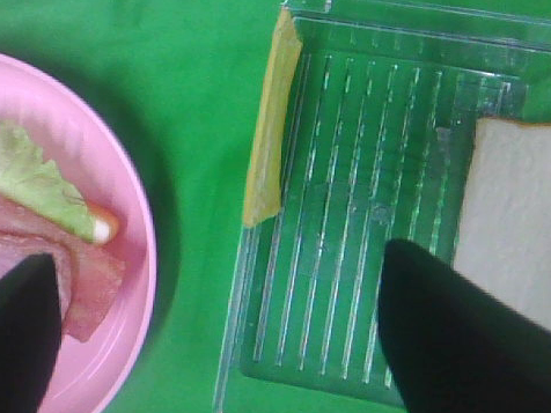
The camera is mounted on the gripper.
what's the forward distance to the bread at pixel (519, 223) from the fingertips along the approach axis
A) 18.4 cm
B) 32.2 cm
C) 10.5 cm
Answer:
C
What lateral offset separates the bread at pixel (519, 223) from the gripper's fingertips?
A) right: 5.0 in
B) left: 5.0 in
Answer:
A
